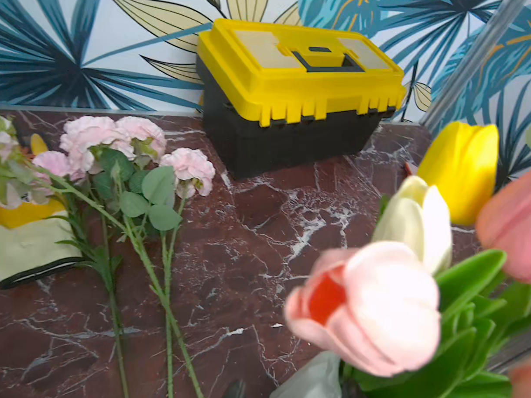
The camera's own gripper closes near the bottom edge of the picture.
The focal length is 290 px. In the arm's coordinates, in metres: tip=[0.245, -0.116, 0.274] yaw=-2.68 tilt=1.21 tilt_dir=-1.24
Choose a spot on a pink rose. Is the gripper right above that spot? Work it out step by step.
Pink rose: pixel (363, 308)
Where the gripper would land: (291, 388)
Offset right in the picture ≈ 0.000 m
Offset up in the picture ≈ 0.004 m
Picture right, in the arm's axes = (cos(yaw), sin(yaw)) = (cos(-2.68), sin(-2.68)) = (-0.895, -0.445)
Picture up, in the arm's axes = (-sin(yaw), cos(yaw)) = (0.445, -0.895)
Move = offset right × picture right + offset up × picture up = 0.000 × (-0.895, -0.445) + 0.004 × (0.445, -0.895) = (0.002, -0.004) m
Goal = tip + move = (0.245, -0.116) + (0.002, -0.004) = (0.247, -0.120) m
Length of the move = √(0.002² + (-0.004)²) = 0.004 m
Lined up (within 0.02 m)? 0.004 < 0.02, so yes
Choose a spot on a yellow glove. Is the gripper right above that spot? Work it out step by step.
Yellow glove: pixel (28, 255)
Where the gripper would land: (291, 388)
Offset right in the picture ≈ -0.219 m
Offset up in the picture ≈ 0.160 m
Picture right, in the arm's axes = (cos(yaw), sin(yaw)) = (cos(-2.68), sin(-2.68)) = (-0.895, -0.445)
Picture up, in the arm's axes = (-sin(yaw), cos(yaw)) = (0.445, -0.895)
Move = offset right × picture right + offset up × picture up = -0.219 × (-0.895, -0.445) + 0.160 × (0.445, -0.895) = (0.267, -0.046) m
Goal = tip + move = (0.245, -0.116) + (0.267, -0.046) = (0.512, -0.162) m
Length of the move = √(0.267² + (-0.046)²) = 0.271 m
Lined up (within 0.02 m)? 0.271 ≥ 0.02, so no
